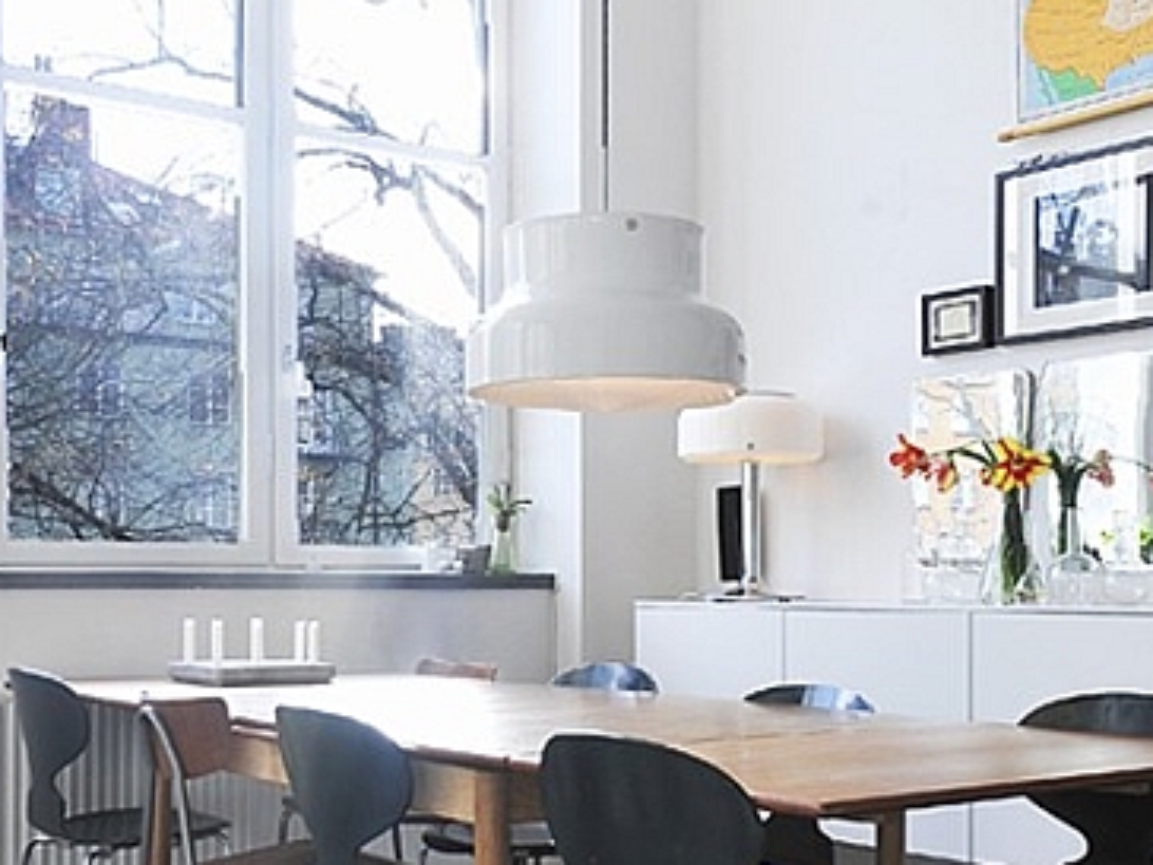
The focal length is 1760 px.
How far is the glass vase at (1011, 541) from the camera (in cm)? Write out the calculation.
Edge pixels: (1014, 491), (1014, 605)
True size ≈ 29.7 cm
Size in pixels = 605 - 491 = 114 px
Distance = focal length · true size / size in pixels = 1760 · 29.7 / 114 = 458.5 cm
